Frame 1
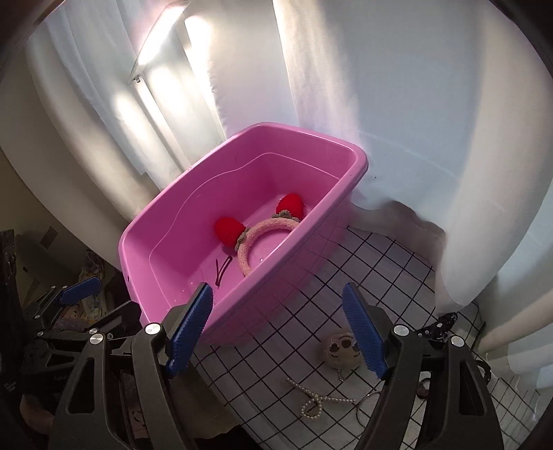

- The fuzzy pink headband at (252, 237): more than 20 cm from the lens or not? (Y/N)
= Y
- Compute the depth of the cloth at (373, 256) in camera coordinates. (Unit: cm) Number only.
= 37
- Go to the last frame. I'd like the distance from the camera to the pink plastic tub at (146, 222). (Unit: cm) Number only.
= 31
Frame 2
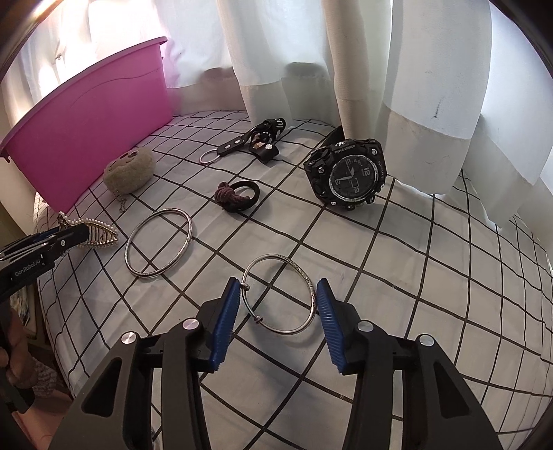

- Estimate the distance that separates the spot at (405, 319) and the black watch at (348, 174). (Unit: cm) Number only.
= 11
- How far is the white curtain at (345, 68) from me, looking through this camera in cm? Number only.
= 13
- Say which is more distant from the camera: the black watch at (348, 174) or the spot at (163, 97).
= spot at (163, 97)
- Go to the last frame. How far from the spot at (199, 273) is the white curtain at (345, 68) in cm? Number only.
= 20
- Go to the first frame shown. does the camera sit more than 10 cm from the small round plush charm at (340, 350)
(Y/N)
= Y
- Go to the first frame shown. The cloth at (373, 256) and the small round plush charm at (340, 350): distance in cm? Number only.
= 19
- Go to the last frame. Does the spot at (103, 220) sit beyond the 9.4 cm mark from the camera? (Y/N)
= Y
